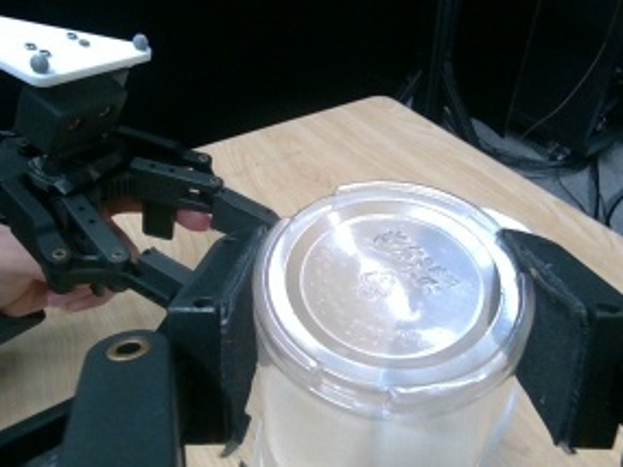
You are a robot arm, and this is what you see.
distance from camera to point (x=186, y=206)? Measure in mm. 262 millimetres.
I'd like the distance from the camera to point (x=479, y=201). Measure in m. 0.503 metres.
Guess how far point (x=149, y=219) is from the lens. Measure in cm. 27.7 centimetres.
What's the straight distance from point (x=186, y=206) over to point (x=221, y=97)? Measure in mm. 1107 millimetres.
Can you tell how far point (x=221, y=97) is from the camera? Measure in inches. 51.1 inches.
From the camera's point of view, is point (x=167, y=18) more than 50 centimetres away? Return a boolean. True
